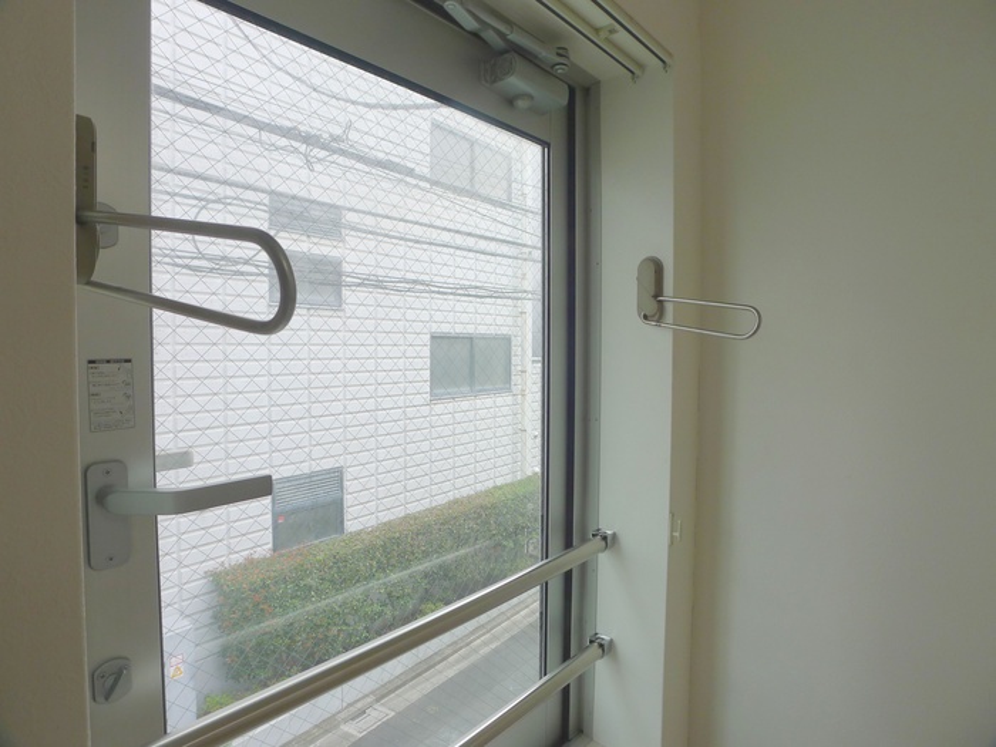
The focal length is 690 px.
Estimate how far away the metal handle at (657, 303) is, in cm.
102.0
